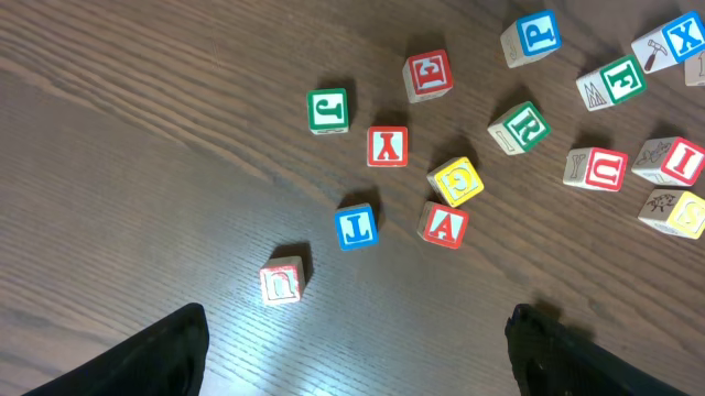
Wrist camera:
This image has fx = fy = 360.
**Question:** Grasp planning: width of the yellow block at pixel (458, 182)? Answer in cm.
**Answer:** Width-wise, the yellow block at pixel (458, 182) comes in at 3.1 centimetres.

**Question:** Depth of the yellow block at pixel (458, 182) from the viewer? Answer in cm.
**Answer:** In camera coordinates, the yellow block at pixel (458, 182) has a depth of 27.8 centimetres.

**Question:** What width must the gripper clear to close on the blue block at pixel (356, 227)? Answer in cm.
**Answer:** The real-world width of the blue block at pixel (356, 227) is close to 2.9 centimetres.

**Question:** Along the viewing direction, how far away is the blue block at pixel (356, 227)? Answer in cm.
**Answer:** In this image, the depth of the blue block at pixel (356, 227) is roughly 27.9 centimetres.

